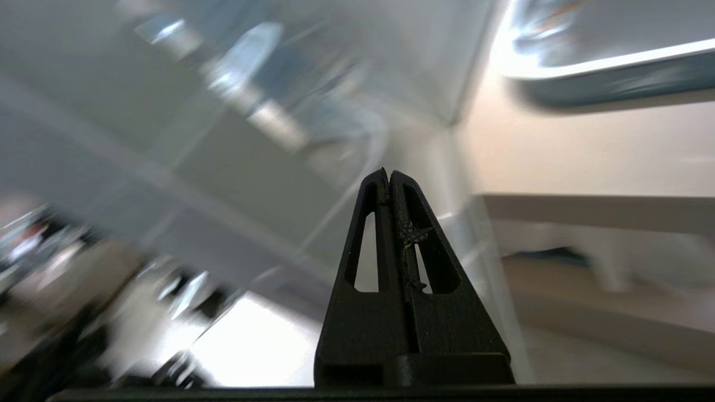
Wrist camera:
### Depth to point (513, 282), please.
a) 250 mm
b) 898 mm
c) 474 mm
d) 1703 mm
b)

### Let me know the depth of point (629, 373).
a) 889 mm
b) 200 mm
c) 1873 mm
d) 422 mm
a)

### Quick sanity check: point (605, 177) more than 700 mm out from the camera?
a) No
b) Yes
a)

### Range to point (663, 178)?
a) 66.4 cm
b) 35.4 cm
b)

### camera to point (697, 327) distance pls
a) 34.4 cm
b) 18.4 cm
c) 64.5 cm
c)

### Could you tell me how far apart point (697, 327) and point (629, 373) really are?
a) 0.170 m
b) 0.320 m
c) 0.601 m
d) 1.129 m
b)

